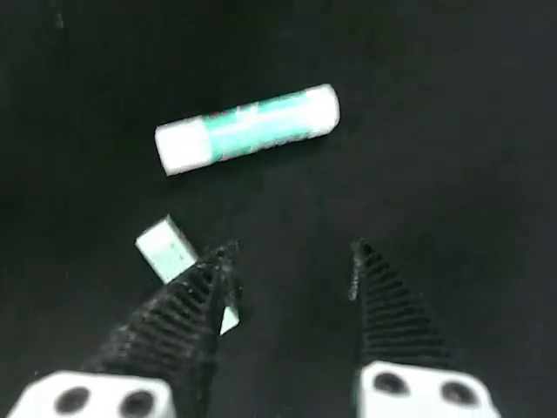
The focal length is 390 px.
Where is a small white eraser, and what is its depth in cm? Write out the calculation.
Pixel: (163, 246)
Opposite edges: (148, 263), (184, 236)
Size in the image = sqrt((184 - 148)^2 + (263 - 236)^2) = 45 px
Real size: about 1.9 cm
Distance = focal length * real size / size in the image = 390 * 1.9 / 45 = 16.5 cm
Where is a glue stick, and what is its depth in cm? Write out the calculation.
Pixel: (200, 141)
Opposite edges: (158, 152), (338, 107)
Size in the image = sqrt((338 - 158)^2 + (152 - 107)^2) = 186 px
Real size: about 8.3 cm
Distance = focal length * real size / size in the image = 390 * 8.3 / 186 = 17.4 cm
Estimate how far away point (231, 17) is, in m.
0.186
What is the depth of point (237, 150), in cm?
17.8
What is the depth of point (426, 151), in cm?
20.8
